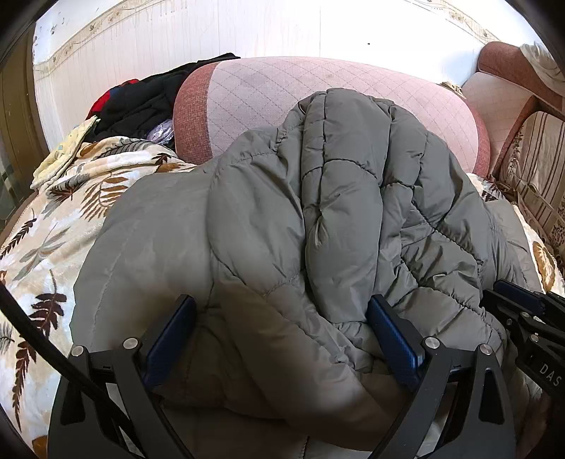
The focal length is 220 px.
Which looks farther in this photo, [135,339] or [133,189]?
[133,189]

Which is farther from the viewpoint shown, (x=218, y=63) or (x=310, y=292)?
(x=218, y=63)

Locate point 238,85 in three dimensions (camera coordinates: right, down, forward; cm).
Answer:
(-8.0, -28.1, 33.0)

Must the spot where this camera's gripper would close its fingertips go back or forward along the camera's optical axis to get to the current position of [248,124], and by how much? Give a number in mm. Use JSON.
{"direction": "forward", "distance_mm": 222}

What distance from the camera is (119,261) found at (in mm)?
113

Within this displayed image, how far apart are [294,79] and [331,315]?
40.1 cm

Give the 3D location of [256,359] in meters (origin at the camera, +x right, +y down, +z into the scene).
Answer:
(-0.010, 0.051, 0.078)

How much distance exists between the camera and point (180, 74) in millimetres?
402

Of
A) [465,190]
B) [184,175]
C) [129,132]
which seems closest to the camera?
[465,190]

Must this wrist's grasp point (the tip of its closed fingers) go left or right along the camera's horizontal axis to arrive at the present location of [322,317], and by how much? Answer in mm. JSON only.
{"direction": "right", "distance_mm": 20}

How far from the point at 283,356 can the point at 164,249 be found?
8.9cm

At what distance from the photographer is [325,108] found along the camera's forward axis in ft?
0.400

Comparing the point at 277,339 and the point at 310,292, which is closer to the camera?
the point at 277,339

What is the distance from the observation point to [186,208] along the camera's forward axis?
132 millimetres

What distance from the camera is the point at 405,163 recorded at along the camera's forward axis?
0.356ft

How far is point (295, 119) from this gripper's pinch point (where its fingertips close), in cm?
11.4

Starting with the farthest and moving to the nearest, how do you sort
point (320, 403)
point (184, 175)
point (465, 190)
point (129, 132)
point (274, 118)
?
1. point (129, 132)
2. point (274, 118)
3. point (184, 175)
4. point (465, 190)
5. point (320, 403)

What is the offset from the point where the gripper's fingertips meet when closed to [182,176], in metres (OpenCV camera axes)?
(-0.081, -0.084, 0.031)

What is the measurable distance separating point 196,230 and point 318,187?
0.240ft

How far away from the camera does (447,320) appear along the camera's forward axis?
0.078 m

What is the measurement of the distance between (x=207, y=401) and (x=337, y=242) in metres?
0.099

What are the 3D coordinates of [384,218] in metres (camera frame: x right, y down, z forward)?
(0.054, -0.009, 0.104)

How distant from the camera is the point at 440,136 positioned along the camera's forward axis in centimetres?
34.2

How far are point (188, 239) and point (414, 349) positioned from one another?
0.125m

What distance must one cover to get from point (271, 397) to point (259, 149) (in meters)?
0.134

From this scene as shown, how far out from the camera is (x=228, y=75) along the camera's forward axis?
0.333 m

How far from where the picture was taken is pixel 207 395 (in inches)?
3.07
